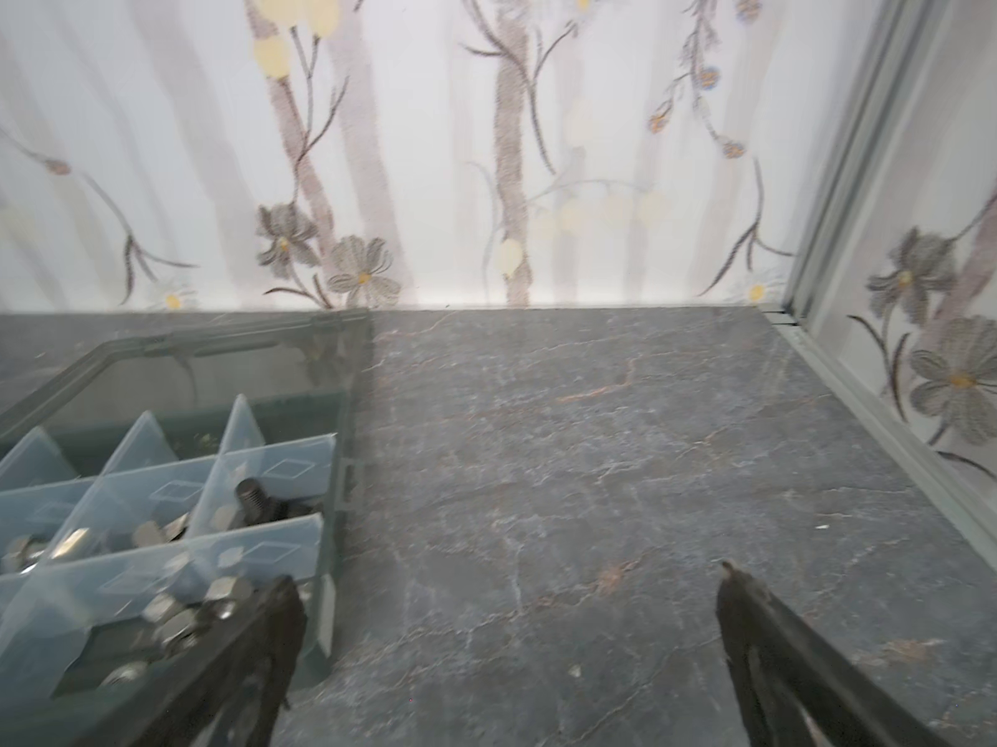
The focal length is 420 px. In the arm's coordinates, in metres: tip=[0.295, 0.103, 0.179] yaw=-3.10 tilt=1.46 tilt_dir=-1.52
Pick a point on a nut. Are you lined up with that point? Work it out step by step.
Nut: at (129, 673)
Where the gripper would land, going straight down: below the image
Offset right in the image ≈ -0.204 m
Offset up in the image ≈ 0.051 m
Image right, in the arm's axes = (cos(yaw), sin(yaw)) = (cos(-3.10), sin(-3.10)) = (-0.999, -0.042)
Image up, in the arm's axes = (-sin(yaw), cos(yaw)) = (0.042, -0.999)
Move = offset right × image right + offset up × image up = -0.204 × (-0.999, -0.042) + 0.051 × (0.042, -0.999) = (0.206, -0.042) m
Target = tip + move = (0.295, 0.103) + (0.206, -0.042) = (0.501, 0.061) m
Length of the move = √(0.206² + (-0.042)²) = 0.210 m
Lined up (within 0.02 m)? 0.210 ≥ 0.02, so no
